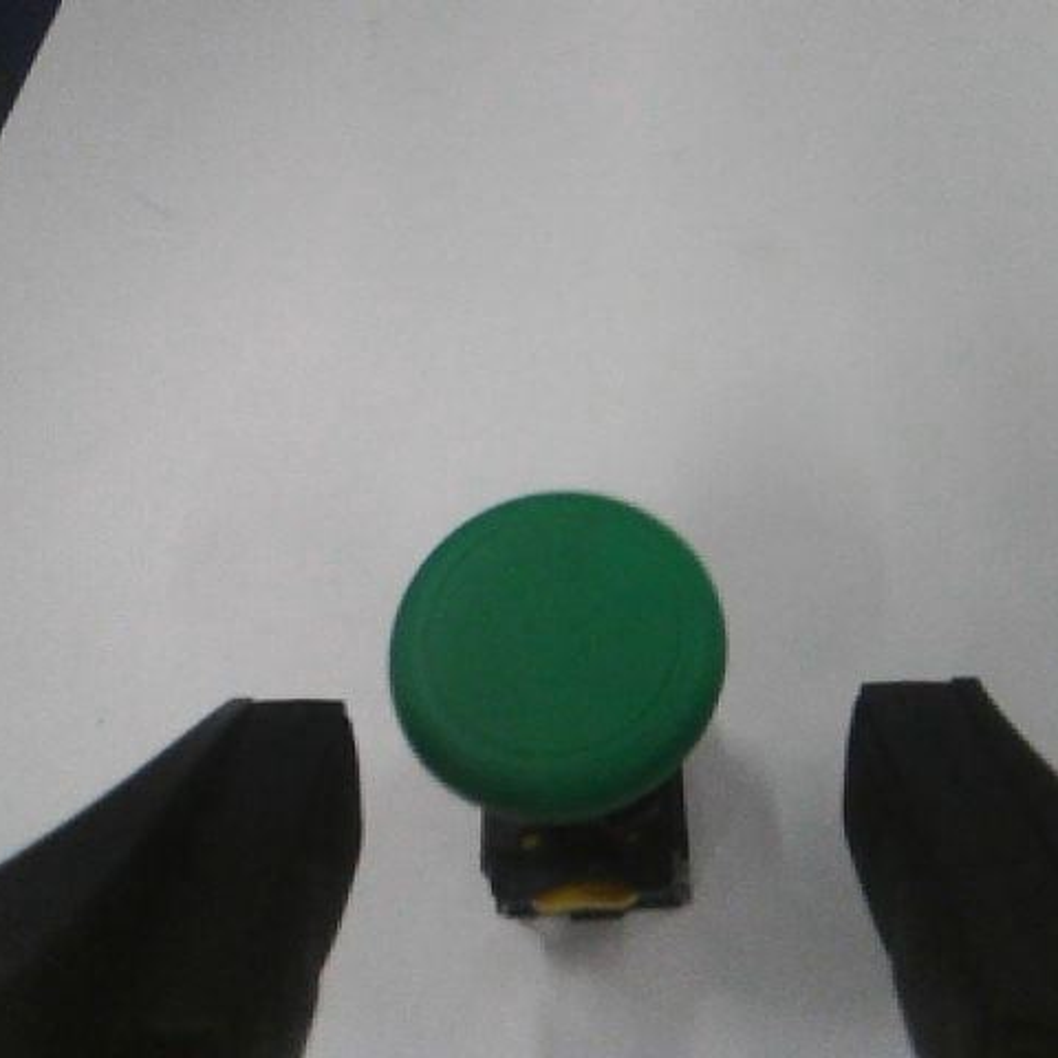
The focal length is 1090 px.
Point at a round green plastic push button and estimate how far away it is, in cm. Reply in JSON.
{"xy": [558, 649], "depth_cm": 13.0}
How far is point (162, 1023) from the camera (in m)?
0.072
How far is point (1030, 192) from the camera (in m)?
0.254
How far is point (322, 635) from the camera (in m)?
0.208
